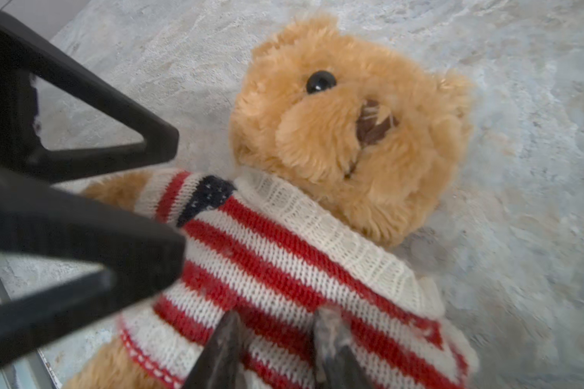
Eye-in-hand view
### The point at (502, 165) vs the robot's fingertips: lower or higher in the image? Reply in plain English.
In the image, the point at (502, 165) appears higher than the robot's fingertips.

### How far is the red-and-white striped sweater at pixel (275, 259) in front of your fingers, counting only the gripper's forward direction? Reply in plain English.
Along the gripper's pointing direction, the red-and-white striped sweater at pixel (275, 259) lies ahead of the fingertips by 1.4 cm.

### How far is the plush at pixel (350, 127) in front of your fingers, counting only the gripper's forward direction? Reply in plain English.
Along the gripper's pointing direction, the plush at pixel (350, 127) lies ahead of the fingertips by 3.4 cm.

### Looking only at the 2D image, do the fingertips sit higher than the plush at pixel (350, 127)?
No.

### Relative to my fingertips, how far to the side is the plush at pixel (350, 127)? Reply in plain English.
The off-center distance of the plush at pixel (350, 127) from the gripper centerline is 3.2 cm to the right.

